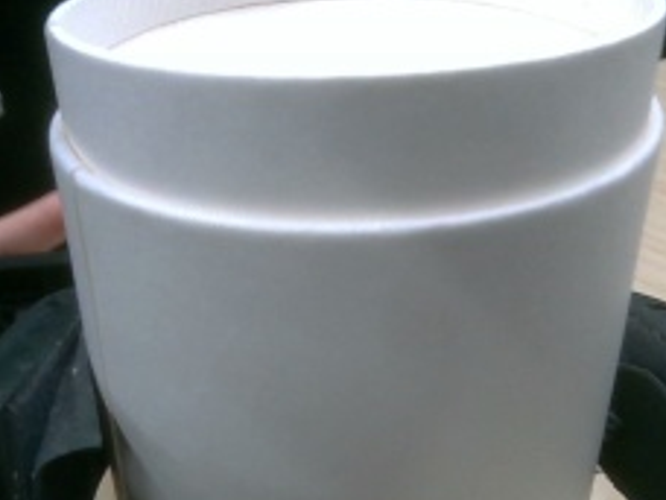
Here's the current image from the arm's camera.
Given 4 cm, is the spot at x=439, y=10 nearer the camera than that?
No
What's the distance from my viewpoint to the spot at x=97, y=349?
The camera is 6.6 cm from the spot at x=97, y=349.
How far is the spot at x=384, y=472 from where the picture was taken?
I'd estimate 5.9 cm.
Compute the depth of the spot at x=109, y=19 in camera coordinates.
Looks like 7.1 cm.
